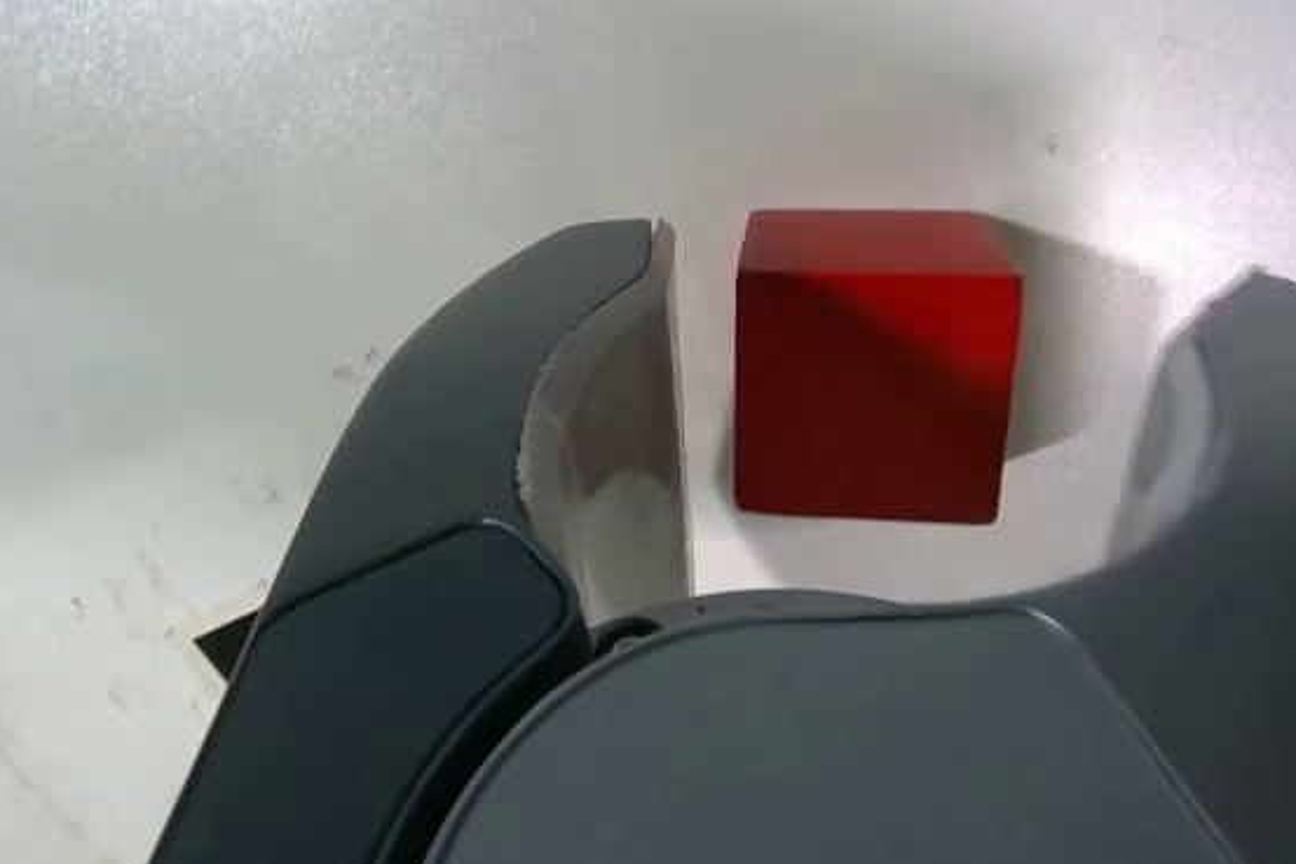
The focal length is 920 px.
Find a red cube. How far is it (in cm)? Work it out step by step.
Position in the image: (880, 366)
Edges: (736, 361), (1015, 369)
Size in the image = √((1015 − 736)² + (369 − 361)²) = 279 px
Actual size ≈ 3.9 cm
Depth = focal length × actual size / size in the image = 920 × 3.9 / 279 = 12.9 cm
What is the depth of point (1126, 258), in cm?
16.1
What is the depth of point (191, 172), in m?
0.18
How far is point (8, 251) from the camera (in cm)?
19.4
